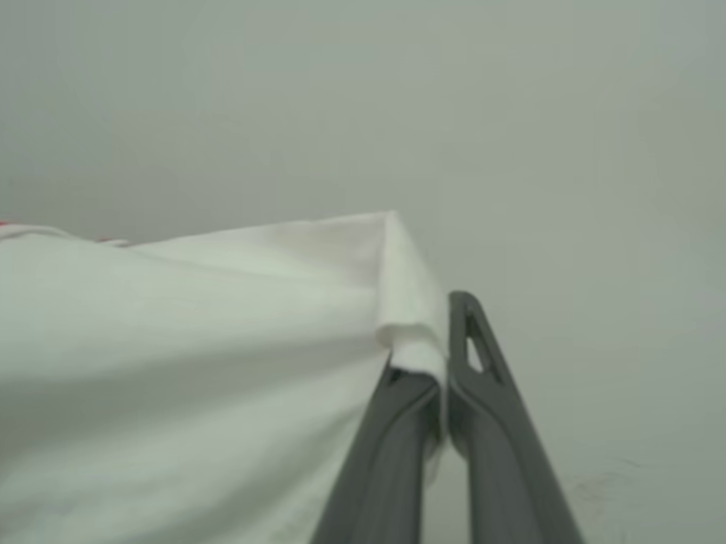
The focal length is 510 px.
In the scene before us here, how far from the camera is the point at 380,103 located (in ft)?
1.577

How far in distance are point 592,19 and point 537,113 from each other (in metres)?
0.091

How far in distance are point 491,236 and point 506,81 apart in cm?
14.8

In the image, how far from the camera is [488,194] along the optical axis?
489 mm

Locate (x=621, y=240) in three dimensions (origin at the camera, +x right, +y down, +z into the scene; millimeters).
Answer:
(261, -33, 480)

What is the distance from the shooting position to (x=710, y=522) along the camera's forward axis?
47.2 cm

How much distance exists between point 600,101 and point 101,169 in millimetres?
489

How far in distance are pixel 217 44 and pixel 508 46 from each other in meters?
0.269

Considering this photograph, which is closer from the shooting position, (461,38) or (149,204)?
(461,38)

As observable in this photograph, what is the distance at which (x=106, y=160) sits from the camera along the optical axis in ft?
1.775

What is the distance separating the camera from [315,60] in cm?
47.9

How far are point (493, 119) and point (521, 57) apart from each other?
0.059m

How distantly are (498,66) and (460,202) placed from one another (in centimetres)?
13.1

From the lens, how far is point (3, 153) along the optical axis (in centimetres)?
55.7

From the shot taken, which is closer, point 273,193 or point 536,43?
point 536,43

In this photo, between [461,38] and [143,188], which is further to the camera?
[143,188]

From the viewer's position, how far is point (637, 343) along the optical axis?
1.637ft

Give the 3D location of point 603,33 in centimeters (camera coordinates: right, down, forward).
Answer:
(20.0, -20.1, 39.7)

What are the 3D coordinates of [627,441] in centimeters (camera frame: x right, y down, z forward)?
(28.7, 18.5, 51.0)

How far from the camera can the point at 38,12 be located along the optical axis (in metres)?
0.507

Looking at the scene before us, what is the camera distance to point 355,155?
1.638 ft
